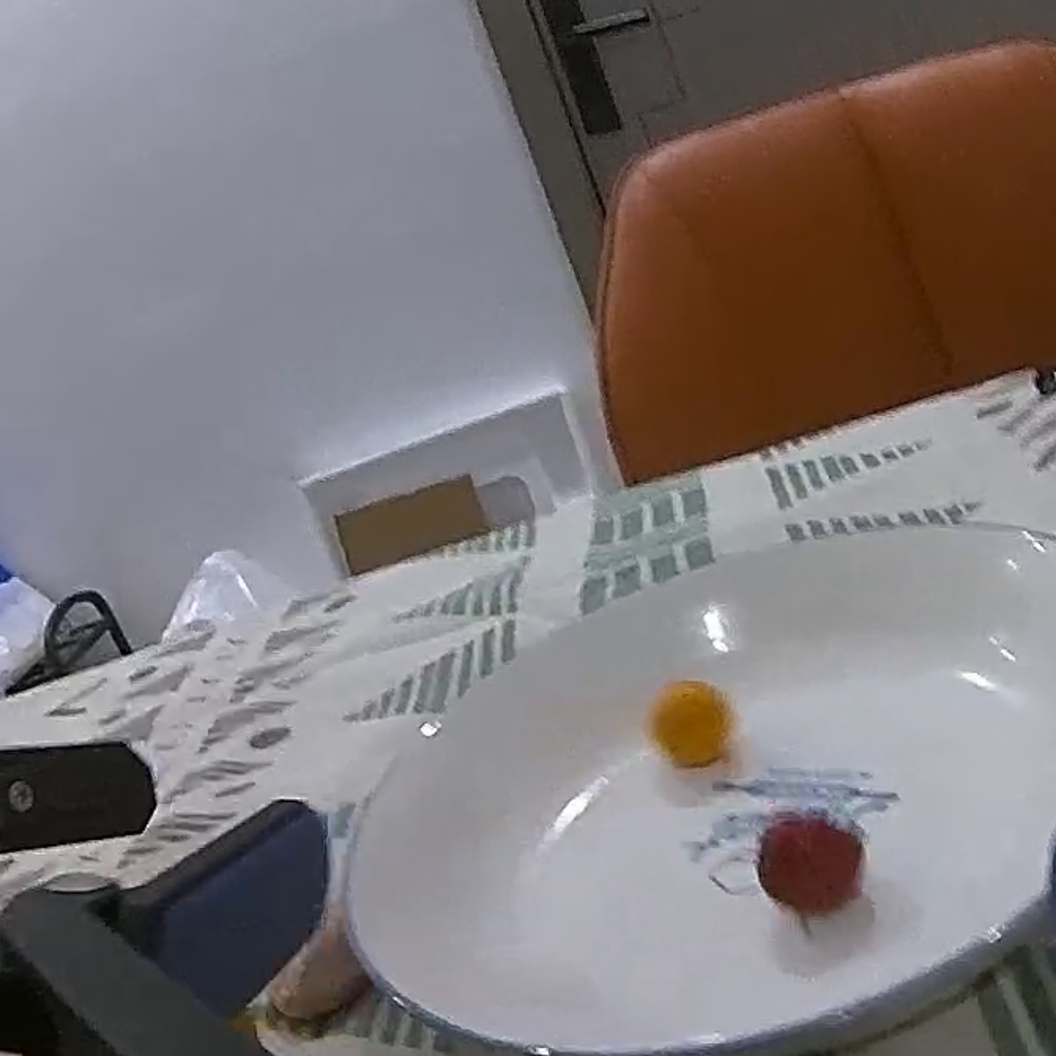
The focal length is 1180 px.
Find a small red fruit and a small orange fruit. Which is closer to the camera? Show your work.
Small red fruit: pixel (810, 862), depth: about 24.9 cm
Small orange fruit: pixel (692, 719), depth: about 31.9 cm
Depths: 24.9 < 31.9
Answer: small red fruit
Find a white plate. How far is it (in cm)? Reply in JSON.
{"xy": [1026, 596], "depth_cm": 30.7}
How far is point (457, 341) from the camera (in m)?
1.779
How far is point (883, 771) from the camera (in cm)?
30.0
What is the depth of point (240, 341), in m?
1.780
